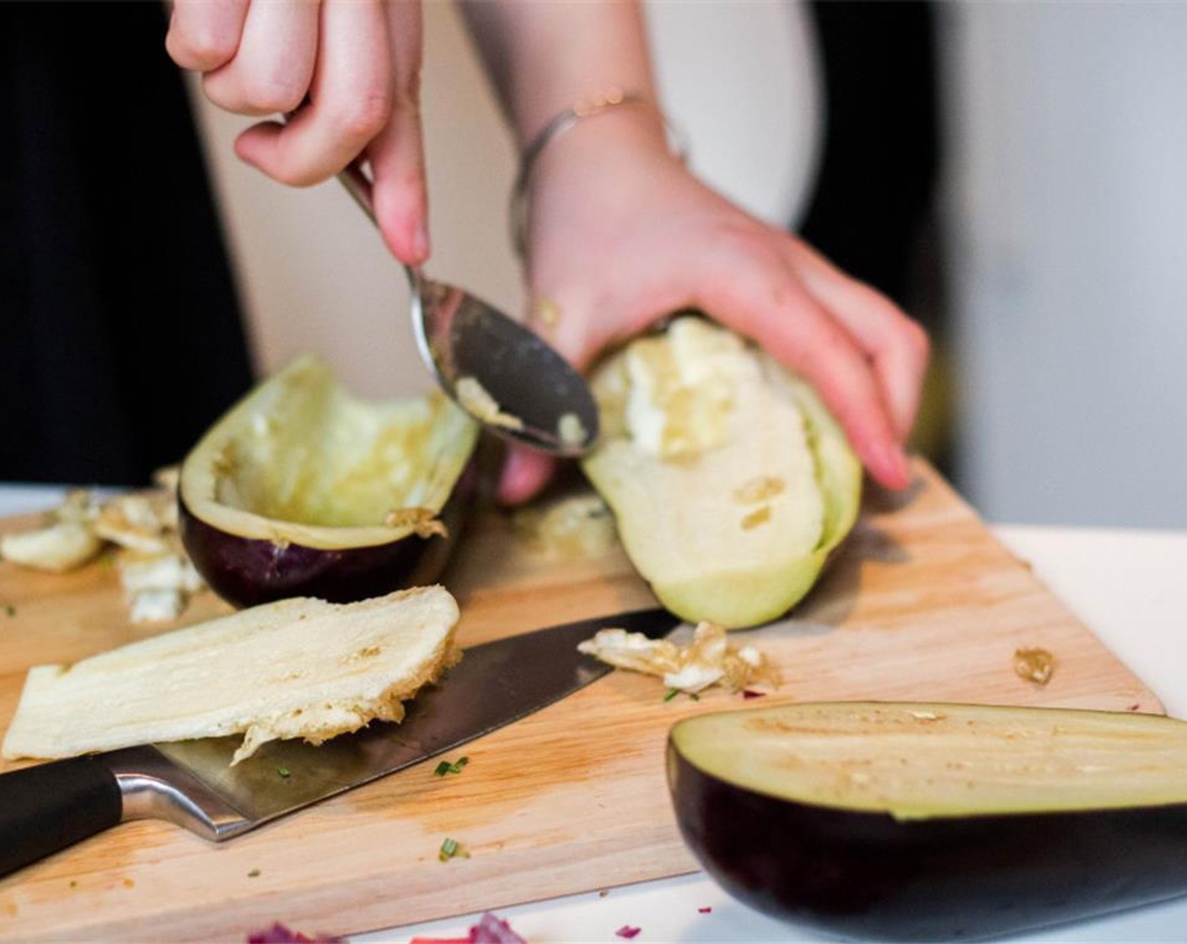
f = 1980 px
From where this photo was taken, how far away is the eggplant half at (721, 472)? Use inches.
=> About 25 in from the camera.
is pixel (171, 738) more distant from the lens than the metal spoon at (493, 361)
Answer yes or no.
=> no
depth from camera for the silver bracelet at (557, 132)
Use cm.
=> Around 71 cm.
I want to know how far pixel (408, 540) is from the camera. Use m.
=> I'd say 0.58 m.
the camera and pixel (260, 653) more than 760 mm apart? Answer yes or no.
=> no
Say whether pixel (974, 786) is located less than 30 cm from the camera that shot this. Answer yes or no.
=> no
